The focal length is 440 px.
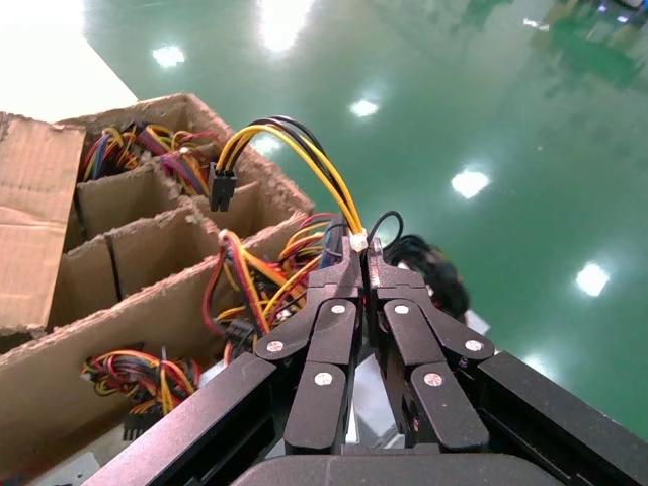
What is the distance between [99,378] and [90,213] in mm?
208

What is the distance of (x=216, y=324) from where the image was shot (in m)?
0.458

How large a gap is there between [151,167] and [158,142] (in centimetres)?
3.8

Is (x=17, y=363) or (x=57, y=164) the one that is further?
(x=57, y=164)

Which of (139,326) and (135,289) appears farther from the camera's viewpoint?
(135,289)

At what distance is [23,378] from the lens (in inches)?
13.75

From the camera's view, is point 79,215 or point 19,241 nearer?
point 19,241

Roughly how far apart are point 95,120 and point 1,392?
32.8cm

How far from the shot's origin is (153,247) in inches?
19.44

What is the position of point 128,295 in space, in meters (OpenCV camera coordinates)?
(-0.224, 0.060, 0.509)

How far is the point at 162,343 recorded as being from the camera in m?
0.445

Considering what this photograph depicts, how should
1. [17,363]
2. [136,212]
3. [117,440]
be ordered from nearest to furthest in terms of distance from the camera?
1. [17,363]
2. [117,440]
3. [136,212]

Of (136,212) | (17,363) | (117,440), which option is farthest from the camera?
(136,212)

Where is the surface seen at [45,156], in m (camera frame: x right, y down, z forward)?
(-0.292, -0.090, 0.466)

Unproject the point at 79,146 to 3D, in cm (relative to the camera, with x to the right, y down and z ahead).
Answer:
(-26.9, -10.6, 49.0)

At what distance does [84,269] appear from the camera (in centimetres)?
45.0

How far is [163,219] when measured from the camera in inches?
19.10

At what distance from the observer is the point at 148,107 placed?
57.8cm

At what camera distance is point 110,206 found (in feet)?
1.714

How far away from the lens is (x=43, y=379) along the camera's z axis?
36.3 cm

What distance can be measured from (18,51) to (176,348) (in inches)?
35.48

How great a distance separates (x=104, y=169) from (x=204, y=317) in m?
0.220

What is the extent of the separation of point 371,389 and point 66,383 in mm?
270
